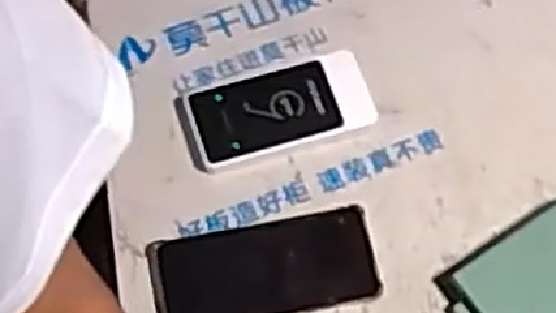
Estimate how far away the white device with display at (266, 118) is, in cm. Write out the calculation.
Edge pixels: (186, 136), (368, 87)
Actual size ~ 15.2 cm
Size in the image = sqrt((368 - 186)**2 + (136 - 87)**2) = 188 px
Focal length ~ 970 px
Distance from the camera = focal length * actual size / size in the image = 970 * 15.2 / 188 = 78.4 cm
